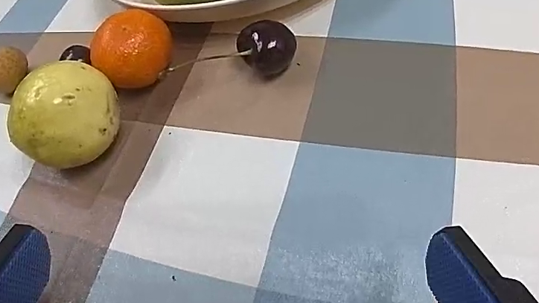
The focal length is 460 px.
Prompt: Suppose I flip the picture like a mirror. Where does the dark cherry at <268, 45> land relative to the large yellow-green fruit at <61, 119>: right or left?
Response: Left

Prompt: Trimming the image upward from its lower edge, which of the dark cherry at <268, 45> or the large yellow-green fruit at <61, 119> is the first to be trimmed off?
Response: The large yellow-green fruit

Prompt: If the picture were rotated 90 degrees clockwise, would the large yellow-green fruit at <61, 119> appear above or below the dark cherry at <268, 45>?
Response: Above

